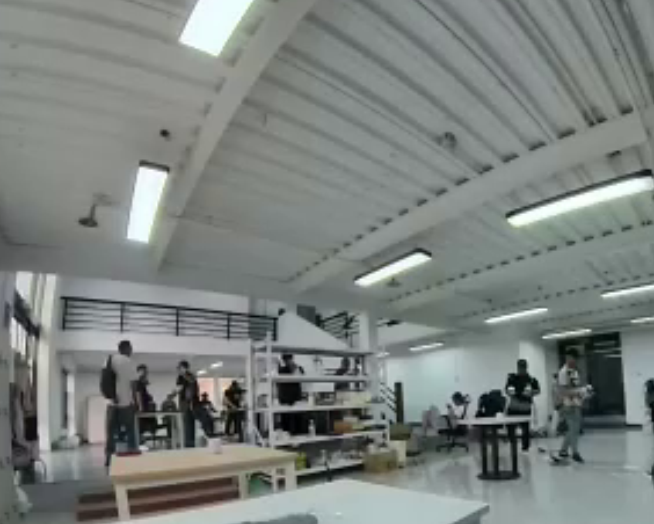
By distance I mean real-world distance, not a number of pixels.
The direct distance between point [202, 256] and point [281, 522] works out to 4.3 m.
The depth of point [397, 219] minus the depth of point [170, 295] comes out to -2.1 m.
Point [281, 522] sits 0.6 m from the camera.
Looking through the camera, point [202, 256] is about 4.6 m away.
